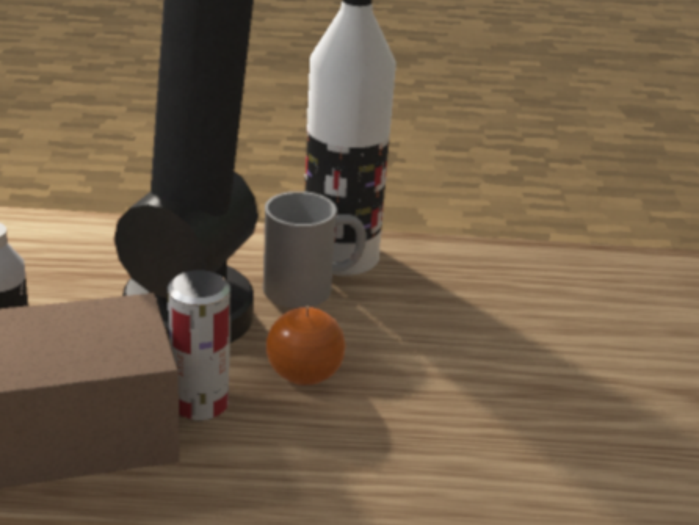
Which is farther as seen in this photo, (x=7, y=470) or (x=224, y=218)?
(x=224, y=218)

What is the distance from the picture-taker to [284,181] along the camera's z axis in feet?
9.477

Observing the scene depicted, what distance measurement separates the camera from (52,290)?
4.162 feet

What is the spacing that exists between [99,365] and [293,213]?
1.171 ft

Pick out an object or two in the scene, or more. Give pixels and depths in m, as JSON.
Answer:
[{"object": "box", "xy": [21, 395], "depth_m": 0.964}, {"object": "can", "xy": [201, 342], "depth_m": 1.048}, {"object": "mug", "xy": [303, 248], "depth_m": 1.231}, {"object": "bottle", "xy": [351, 123], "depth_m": 1.237}]

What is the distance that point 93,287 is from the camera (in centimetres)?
127.9

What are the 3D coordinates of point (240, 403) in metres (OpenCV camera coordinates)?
(-0.102, 0.132, 1.124)

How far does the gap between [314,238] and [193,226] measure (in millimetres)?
157

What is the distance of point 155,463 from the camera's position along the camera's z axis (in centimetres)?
104.0

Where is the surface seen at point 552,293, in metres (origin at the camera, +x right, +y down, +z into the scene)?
(0.222, 0.034, 1.324)

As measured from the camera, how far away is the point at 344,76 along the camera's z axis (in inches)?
47.69

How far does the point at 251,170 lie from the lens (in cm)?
292.7

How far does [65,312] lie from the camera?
1.058 m

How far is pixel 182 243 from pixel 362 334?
221 millimetres

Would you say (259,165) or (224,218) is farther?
(259,165)

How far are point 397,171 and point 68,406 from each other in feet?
6.705

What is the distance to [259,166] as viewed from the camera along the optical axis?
294.4cm

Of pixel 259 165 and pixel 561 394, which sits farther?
pixel 259 165
